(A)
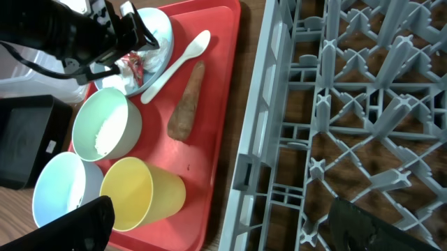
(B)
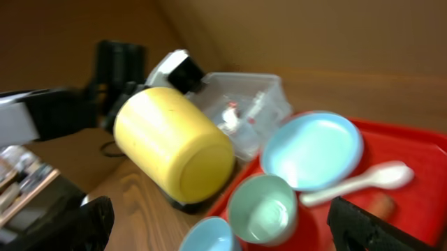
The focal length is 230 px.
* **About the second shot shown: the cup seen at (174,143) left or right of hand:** left
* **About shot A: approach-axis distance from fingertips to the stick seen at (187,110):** 22 centimeters
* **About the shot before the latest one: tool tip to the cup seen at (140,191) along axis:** 16 centimeters
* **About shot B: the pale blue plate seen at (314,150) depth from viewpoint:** 44 centimeters
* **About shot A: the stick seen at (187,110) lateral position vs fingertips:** left: 5 centimeters
